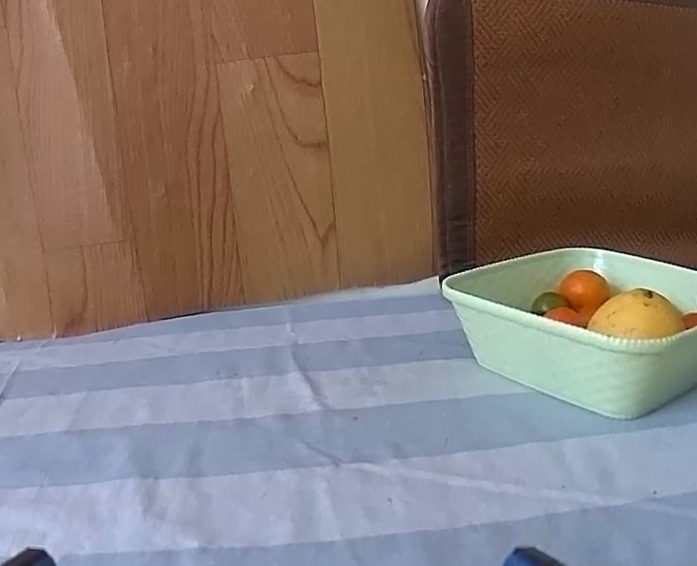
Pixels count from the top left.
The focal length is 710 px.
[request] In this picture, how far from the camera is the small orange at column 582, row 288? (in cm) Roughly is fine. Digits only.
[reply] 50
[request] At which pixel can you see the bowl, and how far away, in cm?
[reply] column 602, row 346, 35 centimetres
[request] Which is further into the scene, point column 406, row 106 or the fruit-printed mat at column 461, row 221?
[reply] not found
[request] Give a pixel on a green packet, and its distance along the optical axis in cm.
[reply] not in this picture
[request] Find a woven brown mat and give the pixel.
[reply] column 592, row 119
